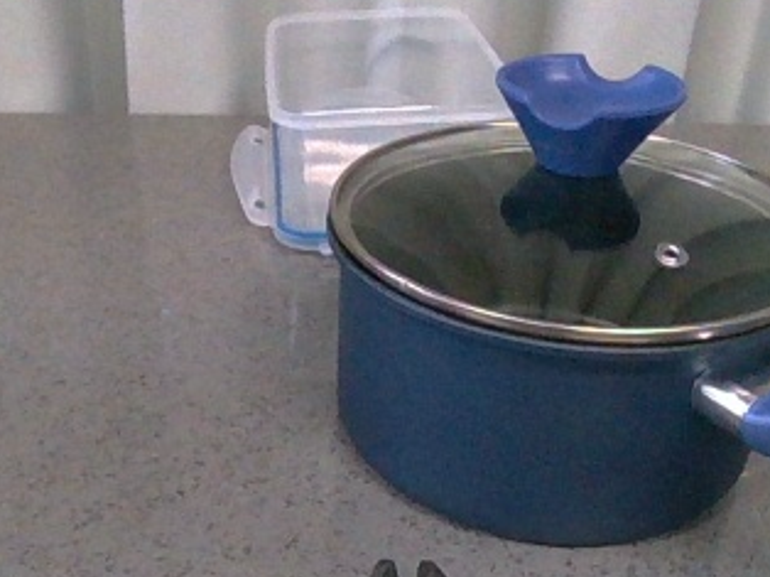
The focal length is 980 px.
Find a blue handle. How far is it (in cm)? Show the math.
Position in the image: (584, 121)
Edge pixels: (516, 115), (668, 115)
Size in pixels = 668 - 516 = 152 px
Real size ~ 4.7 cm
Depth = focal length * real size / size in pixels = 980 * 4.7 / 152 = 30.3 cm
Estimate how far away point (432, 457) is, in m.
0.325
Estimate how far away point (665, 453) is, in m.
0.303
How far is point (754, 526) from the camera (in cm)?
33.7
